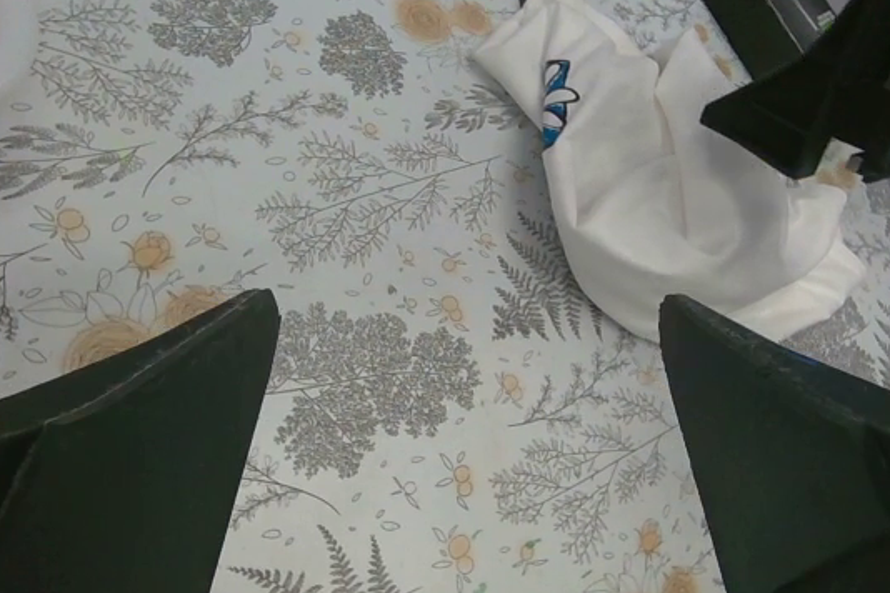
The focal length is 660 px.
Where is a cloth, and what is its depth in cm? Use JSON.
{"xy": [664, 209], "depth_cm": 40.4}
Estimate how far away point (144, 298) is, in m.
0.31
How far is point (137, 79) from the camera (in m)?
0.34
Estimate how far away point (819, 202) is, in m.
0.49
